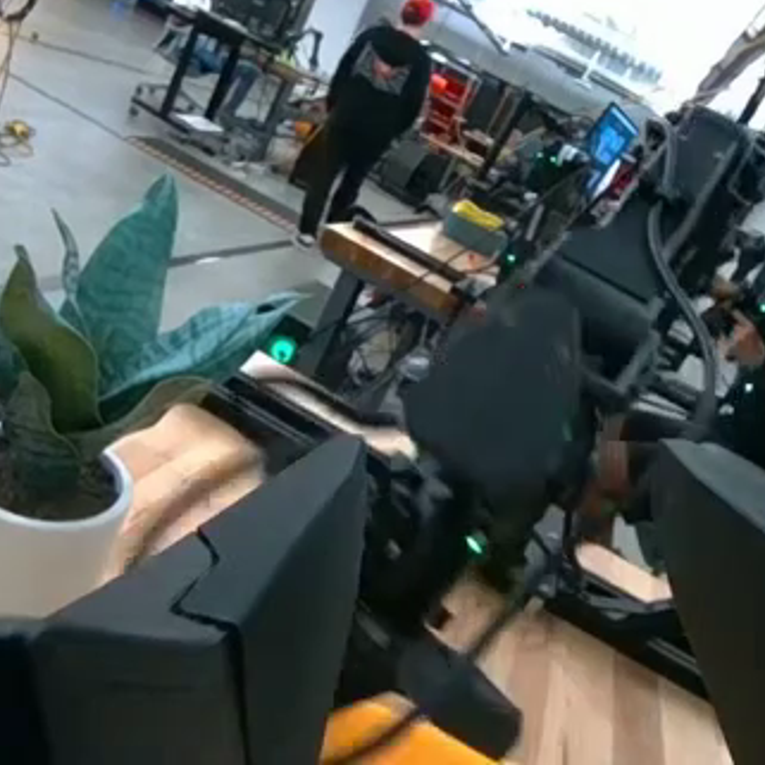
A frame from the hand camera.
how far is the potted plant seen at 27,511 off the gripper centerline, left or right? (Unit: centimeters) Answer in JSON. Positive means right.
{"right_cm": -23.4}
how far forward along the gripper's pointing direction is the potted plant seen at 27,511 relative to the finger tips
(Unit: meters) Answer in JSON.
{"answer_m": 0.250}
